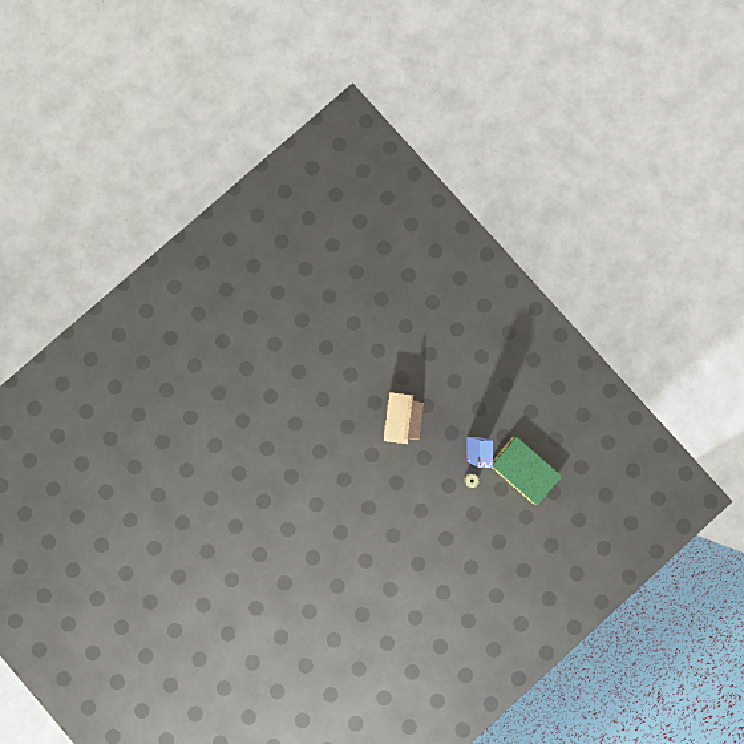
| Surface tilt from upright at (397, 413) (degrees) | 90 |
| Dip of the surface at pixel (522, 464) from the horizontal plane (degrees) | 0 |
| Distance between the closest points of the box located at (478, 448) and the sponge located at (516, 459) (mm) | 18 |
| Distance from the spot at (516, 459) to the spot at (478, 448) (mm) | 124 |
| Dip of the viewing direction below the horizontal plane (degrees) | 87 |
